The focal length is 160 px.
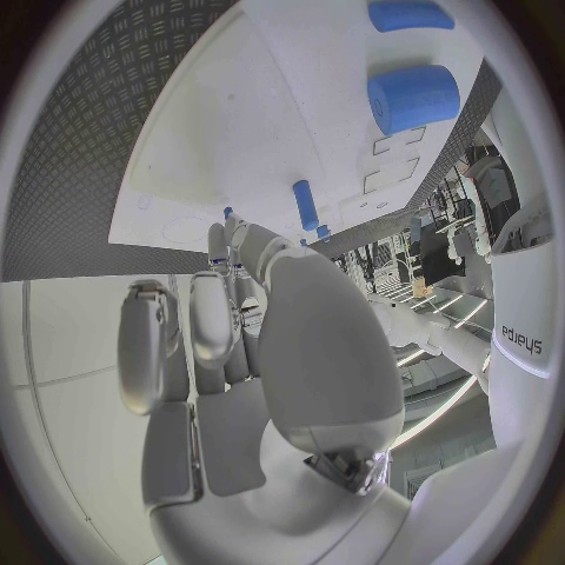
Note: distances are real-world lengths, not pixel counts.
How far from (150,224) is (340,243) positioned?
0.495 meters

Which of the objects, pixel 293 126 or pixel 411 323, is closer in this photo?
pixel 293 126

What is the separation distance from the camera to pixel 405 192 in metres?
0.211

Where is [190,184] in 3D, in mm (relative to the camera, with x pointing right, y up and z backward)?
(-73, 65, -111)

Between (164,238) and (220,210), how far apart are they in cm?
9.2

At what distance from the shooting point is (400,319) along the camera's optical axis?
0.338 m

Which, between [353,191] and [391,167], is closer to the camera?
[391,167]

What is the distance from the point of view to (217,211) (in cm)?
16.2

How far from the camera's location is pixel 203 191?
12.5 cm

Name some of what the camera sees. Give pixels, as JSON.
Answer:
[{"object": "thick blue cylinder", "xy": [412, 99]}, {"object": "small blue peg", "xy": [226, 214]}]

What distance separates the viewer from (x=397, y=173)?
134 mm

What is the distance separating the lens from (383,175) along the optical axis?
5.42 inches

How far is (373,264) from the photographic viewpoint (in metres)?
0.726

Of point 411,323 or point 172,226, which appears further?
point 411,323

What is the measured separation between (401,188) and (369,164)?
14.0 centimetres

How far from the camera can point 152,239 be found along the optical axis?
0.168m

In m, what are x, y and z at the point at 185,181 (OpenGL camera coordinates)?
(-0.075, 0.066, -0.107)

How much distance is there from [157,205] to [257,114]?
112mm
